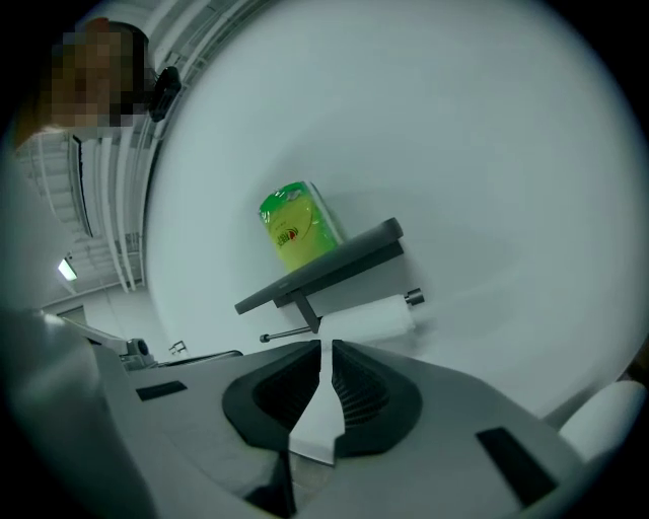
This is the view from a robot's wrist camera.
Of the surface at (197, 227) and the surface at (263, 212), the more distant from the viewpoint is the surface at (197, 227).
Of the surface at (388, 307) and the surface at (379, 153), the more distant from the viewpoint is the surface at (379, 153).
Of the surface at (247, 216) and the surface at (416, 260), the more distant from the viewpoint is the surface at (247, 216).
From the look of it, the surface at (345, 162) is 21.0 centimetres from the camera.
The distance from the surface at (388, 307) to the surface at (379, 153) is 20.7 centimetres.
Straight-line distance, the surface at (345, 162) to the surface at (197, 227): 53.7 centimetres.
